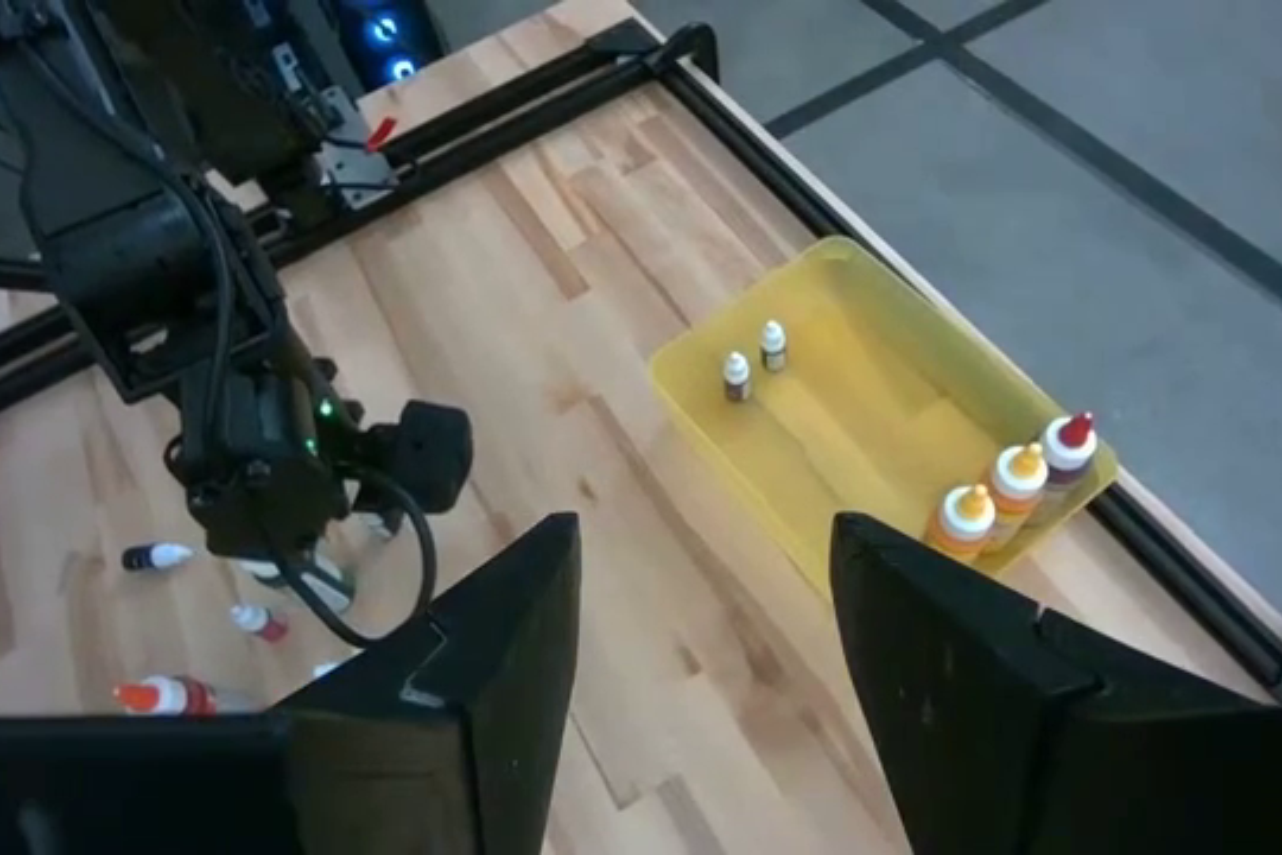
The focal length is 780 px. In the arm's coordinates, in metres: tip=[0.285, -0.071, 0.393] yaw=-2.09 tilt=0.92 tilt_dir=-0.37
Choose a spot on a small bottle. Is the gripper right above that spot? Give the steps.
Small bottle: pixel (1019, 473)
Spot straight below the gripper: (795, 807)
Offset right in the picture: about 0.138 m
Offset up in the picture: about 0.156 m
Picture right, in the arm's axes = (cos(yaw), sin(yaw)) = (cos(-2.09), sin(-2.09)) = (-0.496, -0.868)
Picture up, in the arm's axes = (-sin(yaw), cos(yaw)) = (0.868, -0.496)
Move = offset right * picture right + offset up * picture up = 0.138 * (-0.496, -0.868) + 0.156 * (0.868, -0.496) = (0.067, -0.197) m
New position = tip + move = (0.285, -0.071) + (0.067, -0.197) = (0.352, -0.268) m
Length of the move = sqrt(0.067^2 + (-0.197)^2) = 0.208 m
Lined up (within 0.02 m)? 0.208 >= 0.02, so no
